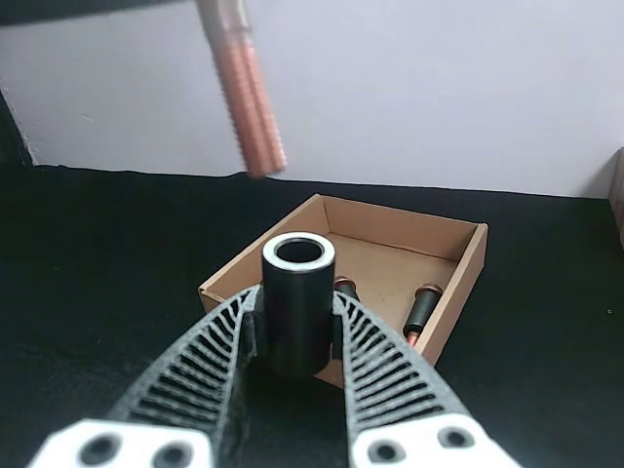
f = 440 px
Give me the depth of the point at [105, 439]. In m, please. approx. 0.075 m
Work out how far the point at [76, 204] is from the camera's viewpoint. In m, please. approx. 0.559 m
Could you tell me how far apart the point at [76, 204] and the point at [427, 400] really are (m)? approx. 0.568 m
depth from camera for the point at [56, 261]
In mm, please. approx. 444 mm
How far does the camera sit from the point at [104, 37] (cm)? approx. 52.8 cm
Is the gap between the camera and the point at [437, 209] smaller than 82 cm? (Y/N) Y
